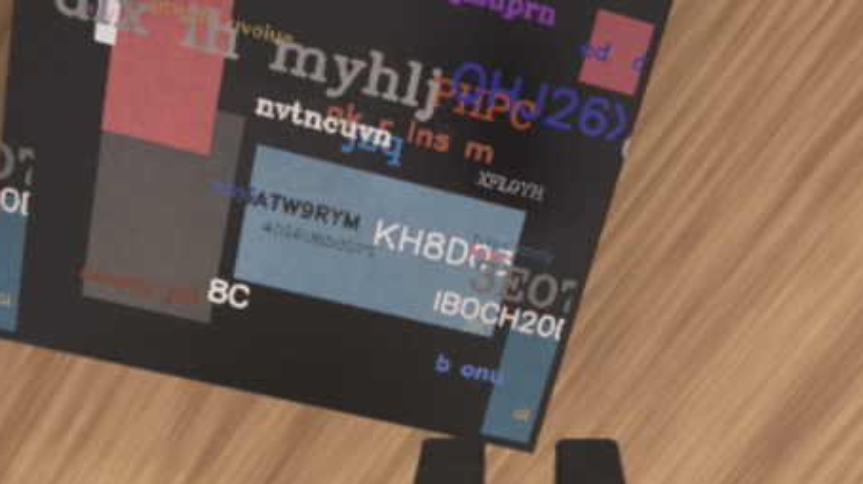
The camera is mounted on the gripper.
In the wrist camera view, aligning the jaws with the box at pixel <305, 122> takes a move of 1.8 inches to the left and 1.5 inches up.
To reach point <4, 124>, the hand has to go left.
In the left-right direction, point <179, 54> is displaced from the claw by 2.8 inches to the left.
In the gripper frame, the vertical correction needed to align with point <179, 54> is 2.1 inches up.
